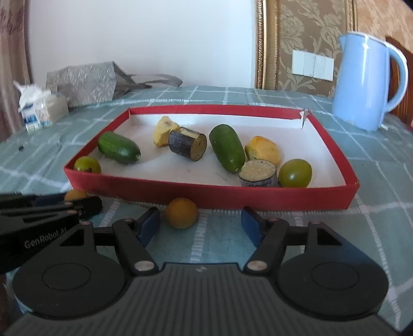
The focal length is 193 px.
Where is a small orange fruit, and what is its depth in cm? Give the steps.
Position in the image: (181, 212)
Endpoints: (168, 222), (195, 203)
Apparent size = sqrt((195 - 168)**2 + (222 - 203)**2) = 33 px
Physical size ~ 2.7 cm
Distance = focal length * physical size / apparent size = 193 * 2.7 / 33 = 15.8 cm
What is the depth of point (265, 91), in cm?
53.8
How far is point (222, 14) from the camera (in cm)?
56.1
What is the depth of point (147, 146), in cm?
26.7
